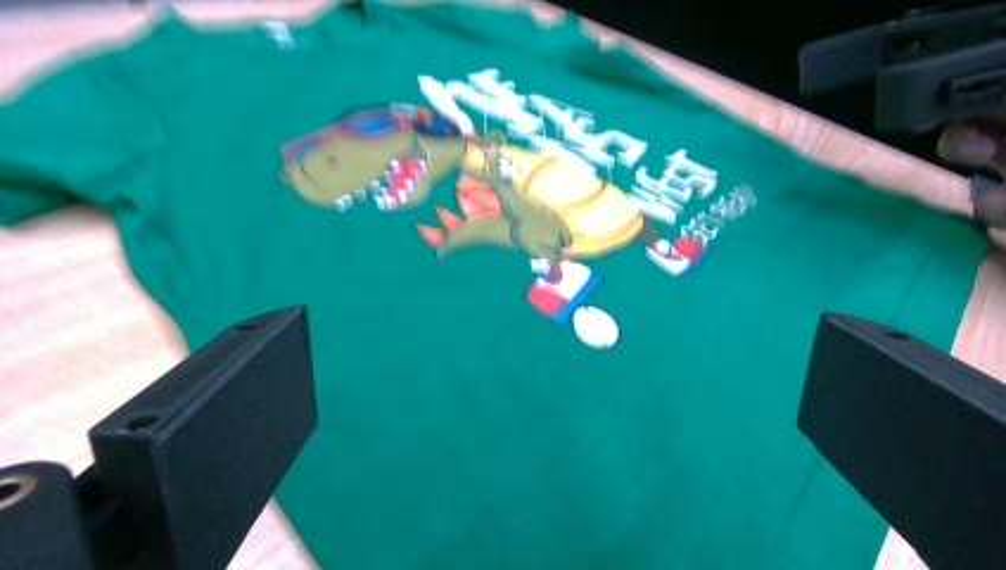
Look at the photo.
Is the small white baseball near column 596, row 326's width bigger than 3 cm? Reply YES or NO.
NO
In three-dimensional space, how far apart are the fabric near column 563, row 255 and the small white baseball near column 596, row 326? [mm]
40 mm
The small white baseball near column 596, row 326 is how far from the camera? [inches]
7.5 in
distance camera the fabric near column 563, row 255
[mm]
218 mm
